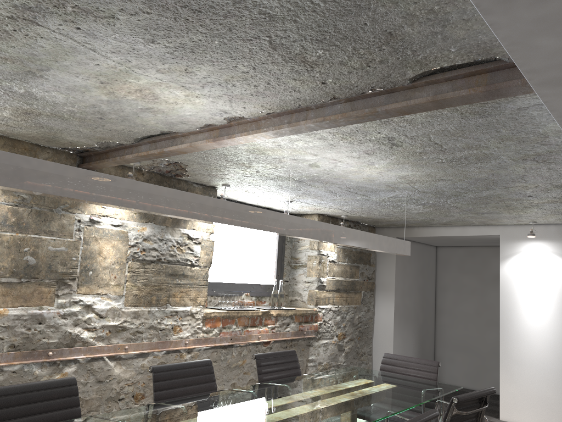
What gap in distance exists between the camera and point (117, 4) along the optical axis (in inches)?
55.7

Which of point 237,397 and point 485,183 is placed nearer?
point 237,397

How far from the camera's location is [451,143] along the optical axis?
2.57m

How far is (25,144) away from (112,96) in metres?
1.26

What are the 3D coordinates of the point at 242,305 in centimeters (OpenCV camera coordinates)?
(-37, 91, 466)

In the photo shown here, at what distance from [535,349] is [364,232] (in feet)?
10.4

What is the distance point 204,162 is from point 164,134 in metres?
0.60

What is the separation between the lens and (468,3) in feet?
4.27

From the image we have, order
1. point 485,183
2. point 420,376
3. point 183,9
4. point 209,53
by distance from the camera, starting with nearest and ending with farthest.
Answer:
point 183,9, point 209,53, point 485,183, point 420,376

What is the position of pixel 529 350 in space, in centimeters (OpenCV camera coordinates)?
(268, 150, 524)

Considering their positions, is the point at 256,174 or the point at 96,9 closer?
the point at 96,9

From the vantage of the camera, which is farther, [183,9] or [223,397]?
[223,397]

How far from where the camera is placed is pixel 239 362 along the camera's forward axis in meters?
4.46

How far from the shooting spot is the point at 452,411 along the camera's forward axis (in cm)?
257

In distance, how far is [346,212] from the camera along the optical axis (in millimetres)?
5354

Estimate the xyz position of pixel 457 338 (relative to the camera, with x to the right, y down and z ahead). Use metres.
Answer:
(2.56, 1.85, 7.07)

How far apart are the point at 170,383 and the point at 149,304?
3.19 feet

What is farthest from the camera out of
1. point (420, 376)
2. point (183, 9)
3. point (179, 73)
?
point (420, 376)

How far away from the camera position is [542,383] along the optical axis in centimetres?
512

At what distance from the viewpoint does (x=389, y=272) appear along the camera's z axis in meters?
6.41

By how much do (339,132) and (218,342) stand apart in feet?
8.12

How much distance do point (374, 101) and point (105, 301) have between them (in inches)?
97.1

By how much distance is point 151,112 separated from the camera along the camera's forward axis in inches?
93.3
